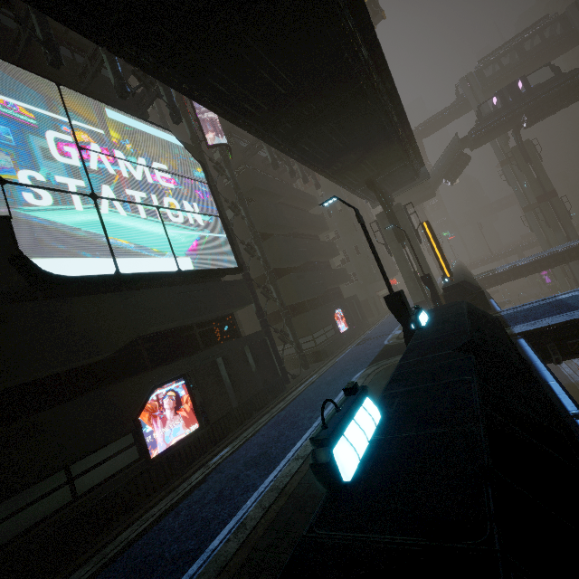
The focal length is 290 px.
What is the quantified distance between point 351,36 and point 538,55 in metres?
63.5

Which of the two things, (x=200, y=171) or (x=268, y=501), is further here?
(x=200, y=171)

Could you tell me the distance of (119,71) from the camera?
1225 centimetres

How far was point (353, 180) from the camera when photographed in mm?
20609

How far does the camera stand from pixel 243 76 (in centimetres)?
912

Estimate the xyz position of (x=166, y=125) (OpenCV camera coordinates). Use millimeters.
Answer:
(-9971, -13258, 23375)

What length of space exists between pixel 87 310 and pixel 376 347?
48.3 ft

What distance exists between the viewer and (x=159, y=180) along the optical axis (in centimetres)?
1345

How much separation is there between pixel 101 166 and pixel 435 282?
73.5 feet

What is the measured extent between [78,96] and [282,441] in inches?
597

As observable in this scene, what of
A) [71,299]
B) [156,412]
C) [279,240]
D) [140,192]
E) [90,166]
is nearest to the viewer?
[71,299]

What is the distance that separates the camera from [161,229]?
40.9 feet

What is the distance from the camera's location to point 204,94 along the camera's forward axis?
9.19 m

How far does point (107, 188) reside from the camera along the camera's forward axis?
11.1 m

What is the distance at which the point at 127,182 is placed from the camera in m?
11.9

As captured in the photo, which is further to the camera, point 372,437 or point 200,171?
point 200,171

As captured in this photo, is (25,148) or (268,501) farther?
(25,148)

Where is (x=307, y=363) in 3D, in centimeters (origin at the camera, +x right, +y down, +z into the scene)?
(116, 487, 1911)

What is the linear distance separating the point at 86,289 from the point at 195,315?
14.0ft

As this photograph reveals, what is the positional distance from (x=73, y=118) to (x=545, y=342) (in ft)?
65.8

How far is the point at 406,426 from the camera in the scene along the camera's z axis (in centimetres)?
290

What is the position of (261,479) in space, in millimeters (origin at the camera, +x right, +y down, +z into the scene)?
(-691, 4749, 7254)

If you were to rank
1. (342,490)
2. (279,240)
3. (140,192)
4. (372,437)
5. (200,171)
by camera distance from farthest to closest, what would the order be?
(279,240), (200,171), (140,192), (372,437), (342,490)
